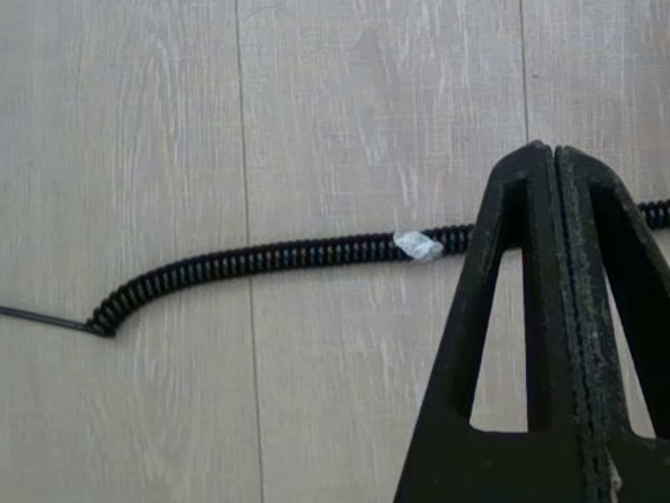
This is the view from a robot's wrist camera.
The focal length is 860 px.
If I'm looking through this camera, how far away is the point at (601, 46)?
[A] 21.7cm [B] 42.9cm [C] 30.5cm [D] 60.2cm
[D]
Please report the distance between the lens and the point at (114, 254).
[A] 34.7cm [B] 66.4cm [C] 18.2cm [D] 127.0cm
[B]
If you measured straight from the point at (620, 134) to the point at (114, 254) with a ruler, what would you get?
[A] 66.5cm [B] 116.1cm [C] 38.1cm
[C]
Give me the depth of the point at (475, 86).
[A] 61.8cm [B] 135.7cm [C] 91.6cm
[A]
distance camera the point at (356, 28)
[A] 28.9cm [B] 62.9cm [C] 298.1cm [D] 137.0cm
[B]
